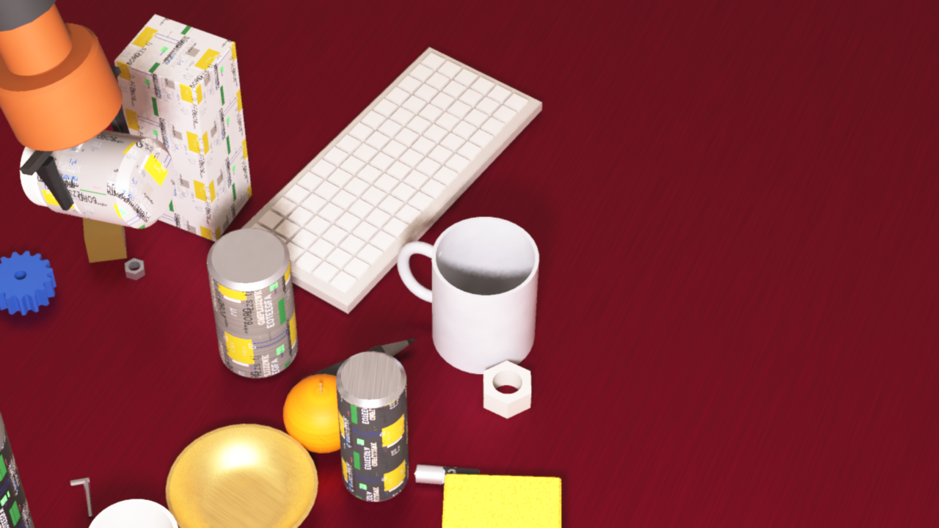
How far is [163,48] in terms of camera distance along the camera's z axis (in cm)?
160.5

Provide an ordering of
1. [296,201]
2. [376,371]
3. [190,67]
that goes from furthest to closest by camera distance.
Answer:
[296,201] → [190,67] → [376,371]

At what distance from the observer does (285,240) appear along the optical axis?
1699mm

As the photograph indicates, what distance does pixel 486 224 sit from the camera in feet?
5.279

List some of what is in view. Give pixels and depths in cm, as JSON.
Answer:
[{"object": "nut", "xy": [510, 378], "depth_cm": 161.3}, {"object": "keyboard", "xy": [392, 174], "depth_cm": 175.2}]

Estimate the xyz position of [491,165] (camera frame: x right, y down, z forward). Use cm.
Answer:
(2.0, -9.0, 178.2)

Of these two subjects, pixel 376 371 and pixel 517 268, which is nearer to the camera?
pixel 376 371

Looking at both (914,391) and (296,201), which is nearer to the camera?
(914,391)

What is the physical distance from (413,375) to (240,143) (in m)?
0.259

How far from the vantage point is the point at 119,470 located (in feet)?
5.122

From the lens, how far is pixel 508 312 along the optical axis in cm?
157.2

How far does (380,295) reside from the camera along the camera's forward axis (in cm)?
168.1

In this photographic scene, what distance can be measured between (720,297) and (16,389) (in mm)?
601

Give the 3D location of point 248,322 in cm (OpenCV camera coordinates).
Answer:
(-17.7, 4.7, 156.0)

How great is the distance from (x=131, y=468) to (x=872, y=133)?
2.465ft

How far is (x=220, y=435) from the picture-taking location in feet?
5.089

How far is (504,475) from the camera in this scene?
1522 millimetres

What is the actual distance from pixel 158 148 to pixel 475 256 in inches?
14.20
